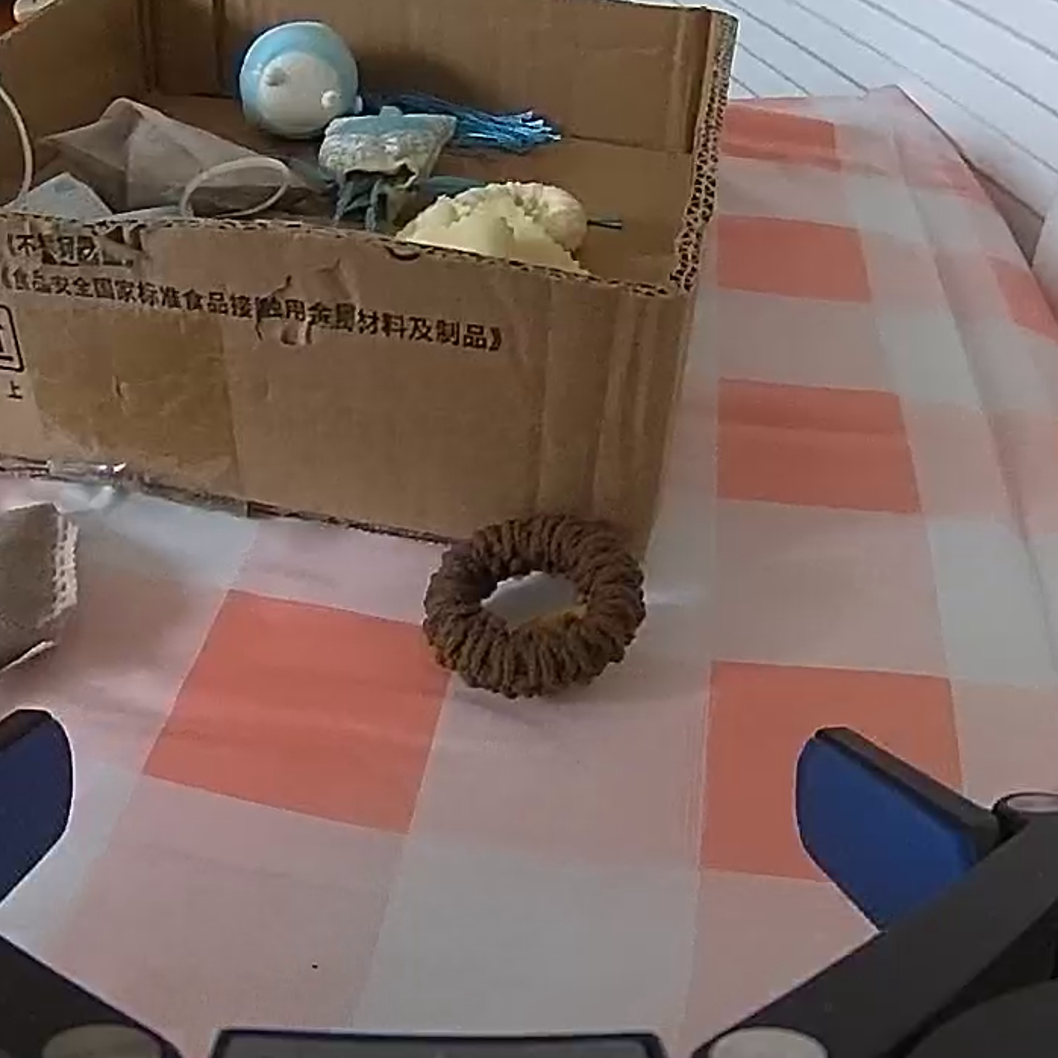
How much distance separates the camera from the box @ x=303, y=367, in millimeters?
247 millimeters
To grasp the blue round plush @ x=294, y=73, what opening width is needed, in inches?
2 inches
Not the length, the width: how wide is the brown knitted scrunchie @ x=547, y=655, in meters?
0.05 meters
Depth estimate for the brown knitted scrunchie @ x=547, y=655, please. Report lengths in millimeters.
228 millimeters
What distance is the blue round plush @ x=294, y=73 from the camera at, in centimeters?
40 centimeters
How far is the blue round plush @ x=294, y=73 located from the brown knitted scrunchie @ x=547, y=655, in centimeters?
27 centimeters
